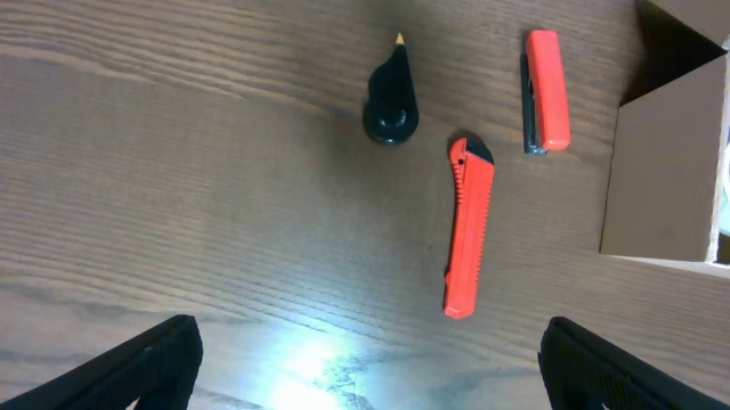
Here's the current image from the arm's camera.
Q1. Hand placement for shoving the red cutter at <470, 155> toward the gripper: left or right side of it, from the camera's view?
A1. right

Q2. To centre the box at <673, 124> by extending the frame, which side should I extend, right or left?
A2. right

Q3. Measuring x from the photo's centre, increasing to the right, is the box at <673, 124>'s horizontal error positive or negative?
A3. positive

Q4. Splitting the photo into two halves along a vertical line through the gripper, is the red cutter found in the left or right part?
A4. right

